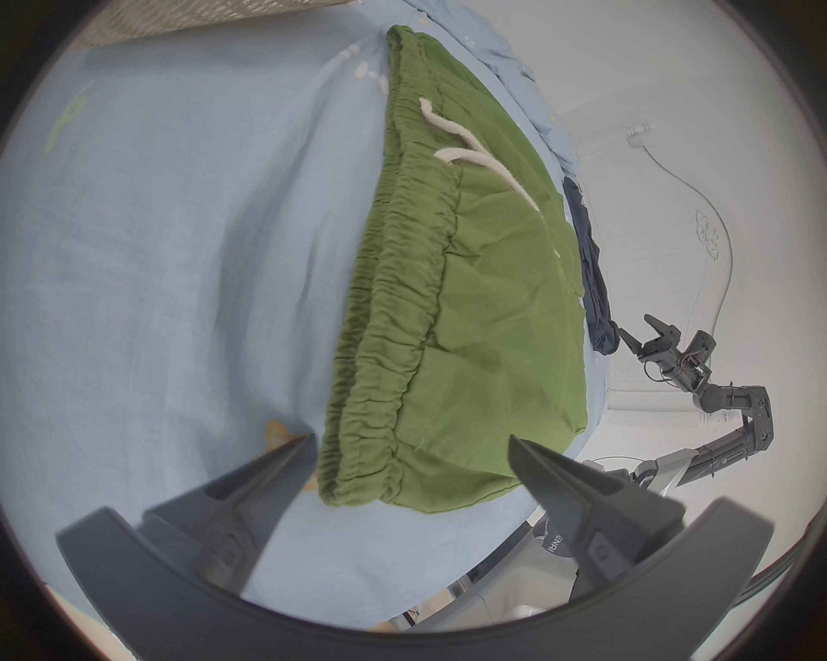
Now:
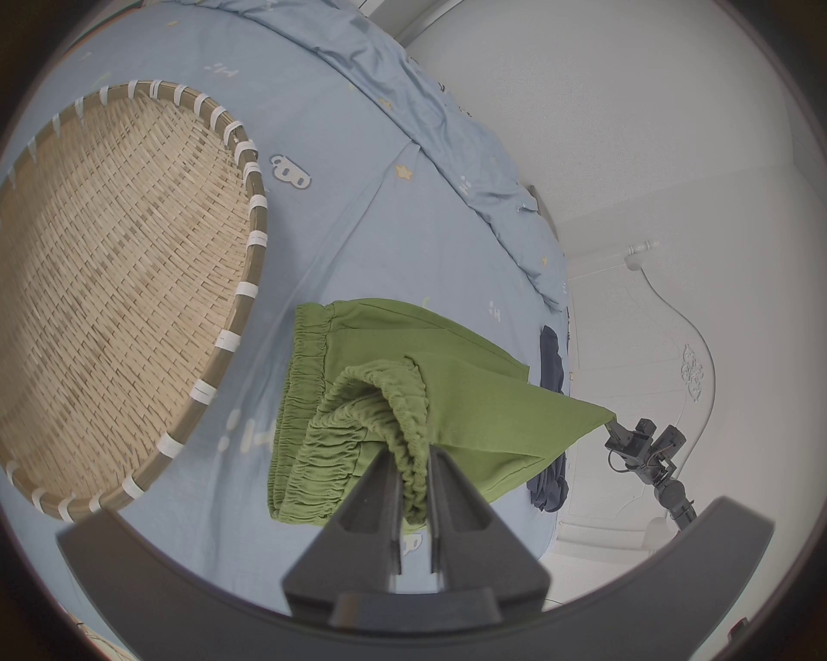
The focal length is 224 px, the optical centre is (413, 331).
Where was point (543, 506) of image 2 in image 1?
[600, 344]
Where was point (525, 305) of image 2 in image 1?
[543, 151]
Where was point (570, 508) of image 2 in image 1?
[615, 373]
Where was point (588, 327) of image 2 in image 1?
[601, 200]
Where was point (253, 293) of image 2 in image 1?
moved
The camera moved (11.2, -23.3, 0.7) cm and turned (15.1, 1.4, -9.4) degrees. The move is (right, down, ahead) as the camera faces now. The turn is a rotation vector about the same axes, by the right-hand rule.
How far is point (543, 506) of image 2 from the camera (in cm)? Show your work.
Same point in image 1: (600, 344)
Lens distortion: too large to triangulate
Depth ~ 44.3 cm
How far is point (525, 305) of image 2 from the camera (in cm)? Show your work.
Same point in image 1: (543, 151)
Lens distortion: too large to triangulate
Depth ~ 58.2 cm
